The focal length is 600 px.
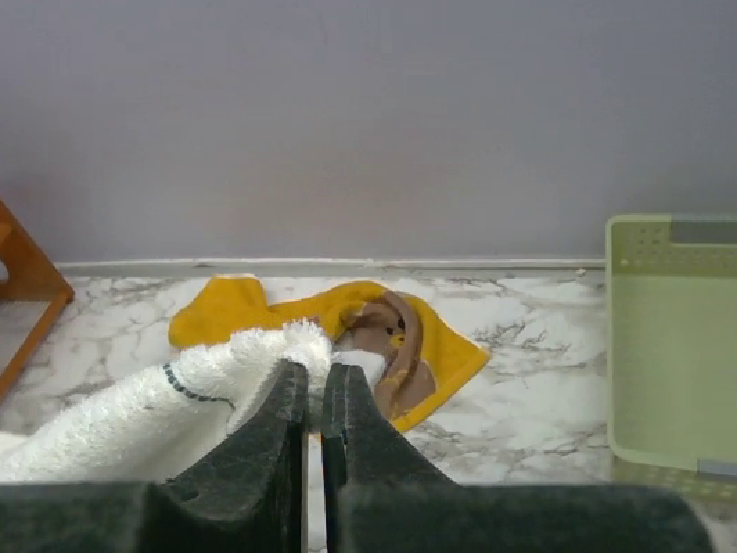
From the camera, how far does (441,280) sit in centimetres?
76.5

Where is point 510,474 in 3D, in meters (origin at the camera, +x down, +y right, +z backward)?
(0.189, 0.135, -0.568)

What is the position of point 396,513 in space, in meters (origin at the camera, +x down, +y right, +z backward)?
(0.013, 0.002, -0.032)

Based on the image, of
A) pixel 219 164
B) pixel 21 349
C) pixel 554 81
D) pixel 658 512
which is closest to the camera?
pixel 658 512

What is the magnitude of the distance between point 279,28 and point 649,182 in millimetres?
419

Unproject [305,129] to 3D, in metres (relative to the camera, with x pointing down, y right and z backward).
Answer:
(-0.166, -0.072, -0.688)

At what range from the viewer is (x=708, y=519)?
1.660 ft

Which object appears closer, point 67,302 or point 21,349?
point 21,349

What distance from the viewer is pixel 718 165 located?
62.3cm

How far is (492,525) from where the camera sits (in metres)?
0.032

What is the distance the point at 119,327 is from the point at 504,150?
56.2 centimetres

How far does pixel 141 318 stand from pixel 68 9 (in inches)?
15.45

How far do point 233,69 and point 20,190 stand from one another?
42.8 cm

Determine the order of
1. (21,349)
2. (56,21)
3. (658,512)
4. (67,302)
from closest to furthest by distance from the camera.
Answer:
(658,512) < (56,21) < (21,349) < (67,302)

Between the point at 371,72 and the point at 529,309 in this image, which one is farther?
the point at 529,309

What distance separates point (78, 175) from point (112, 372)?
0.900 feet

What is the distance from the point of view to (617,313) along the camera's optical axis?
670 mm

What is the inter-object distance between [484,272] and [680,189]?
0.772 feet

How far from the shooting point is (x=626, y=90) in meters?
0.584

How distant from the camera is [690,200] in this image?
25.89 inches

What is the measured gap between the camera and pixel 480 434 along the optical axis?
1.983ft

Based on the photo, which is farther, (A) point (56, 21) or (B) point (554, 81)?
(A) point (56, 21)

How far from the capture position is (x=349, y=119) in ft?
2.194
